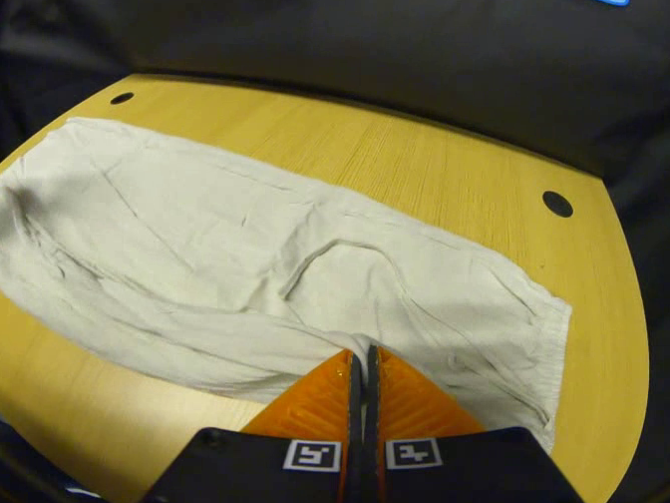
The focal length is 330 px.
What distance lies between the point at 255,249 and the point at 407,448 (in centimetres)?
26.4

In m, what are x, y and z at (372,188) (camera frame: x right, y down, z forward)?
(0.046, -0.088, 0.386)

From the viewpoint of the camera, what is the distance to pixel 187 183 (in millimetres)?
357

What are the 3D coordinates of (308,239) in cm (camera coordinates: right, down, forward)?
(-2.7, -1.4, 32.3)

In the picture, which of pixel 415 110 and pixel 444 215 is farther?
pixel 415 110

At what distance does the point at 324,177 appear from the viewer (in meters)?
0.392

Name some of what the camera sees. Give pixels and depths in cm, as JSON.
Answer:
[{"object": "trousers", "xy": [200, 250], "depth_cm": 30.0}, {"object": "table", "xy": [442, 171], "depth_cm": 41.7}]

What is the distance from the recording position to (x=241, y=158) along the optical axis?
1.303 feet

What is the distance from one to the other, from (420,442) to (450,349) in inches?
7.80

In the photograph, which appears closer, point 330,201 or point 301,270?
point 301,270

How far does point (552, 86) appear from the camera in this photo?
0.336 meters

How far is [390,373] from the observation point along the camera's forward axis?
127 mm

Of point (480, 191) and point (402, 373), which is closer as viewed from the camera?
point (402, 373)

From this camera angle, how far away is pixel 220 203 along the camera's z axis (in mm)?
342

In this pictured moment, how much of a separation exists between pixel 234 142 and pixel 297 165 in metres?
0.112

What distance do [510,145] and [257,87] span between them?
1.628 ft

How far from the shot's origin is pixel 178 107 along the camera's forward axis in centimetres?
48.9

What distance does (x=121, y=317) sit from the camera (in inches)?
9.47
